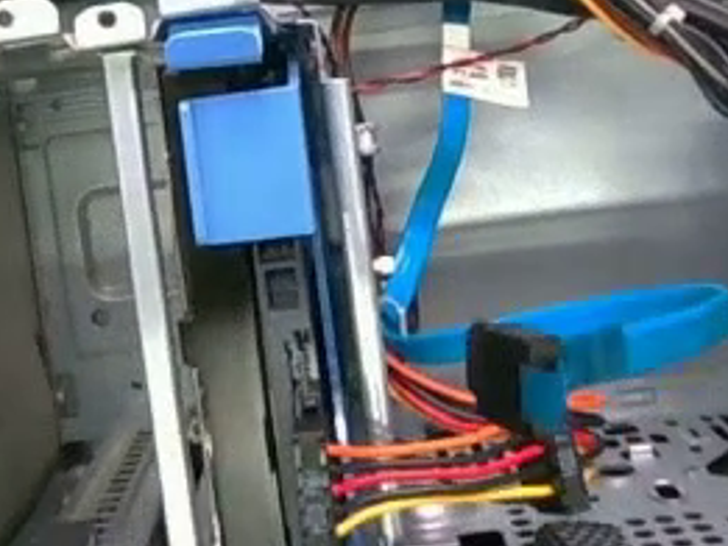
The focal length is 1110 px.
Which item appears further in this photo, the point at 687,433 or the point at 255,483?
the point at 687,433

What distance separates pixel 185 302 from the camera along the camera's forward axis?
20.2 cm

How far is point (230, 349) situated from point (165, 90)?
4.8 cm

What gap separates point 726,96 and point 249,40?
140 millimetres

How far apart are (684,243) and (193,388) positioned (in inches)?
8.02

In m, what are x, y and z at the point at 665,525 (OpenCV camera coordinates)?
(0.072, 0.060, 0.286)

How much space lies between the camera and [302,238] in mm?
198

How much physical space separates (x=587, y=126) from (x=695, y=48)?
0.08m

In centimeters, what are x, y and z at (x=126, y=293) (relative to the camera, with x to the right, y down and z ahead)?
(-7.6, 0.7, 35.1)

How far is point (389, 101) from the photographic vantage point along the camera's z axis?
0.35 metres

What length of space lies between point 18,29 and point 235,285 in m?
0.06

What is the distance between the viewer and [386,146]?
0.35 metres

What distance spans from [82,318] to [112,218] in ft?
0.11

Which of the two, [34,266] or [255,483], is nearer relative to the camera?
[255,483]

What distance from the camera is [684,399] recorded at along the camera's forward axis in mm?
365

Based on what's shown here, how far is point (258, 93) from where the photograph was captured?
190 millimetres

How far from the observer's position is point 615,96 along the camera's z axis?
1.147 ft

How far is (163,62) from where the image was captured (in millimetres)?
193

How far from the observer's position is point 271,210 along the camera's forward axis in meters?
0.19

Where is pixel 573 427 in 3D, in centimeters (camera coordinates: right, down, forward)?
(4.0, 3.0, 22.7)
